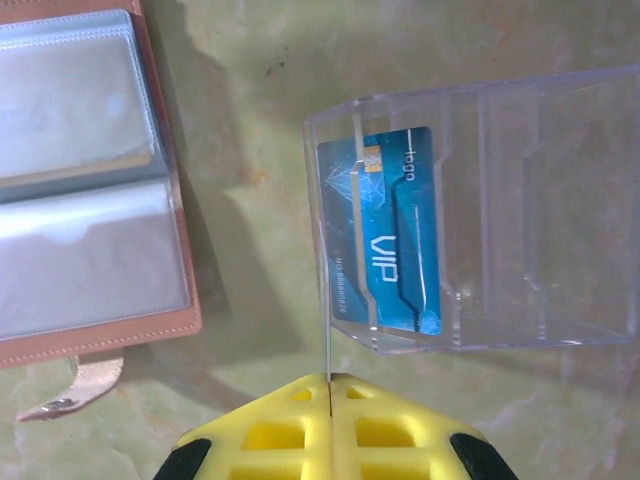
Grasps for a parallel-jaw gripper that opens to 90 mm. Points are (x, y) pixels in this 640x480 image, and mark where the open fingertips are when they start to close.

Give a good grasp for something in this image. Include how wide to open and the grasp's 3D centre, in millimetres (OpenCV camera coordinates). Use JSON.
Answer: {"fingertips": [[306, 199], [448, 222]], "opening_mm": 69, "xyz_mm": [26, -14, 183]}

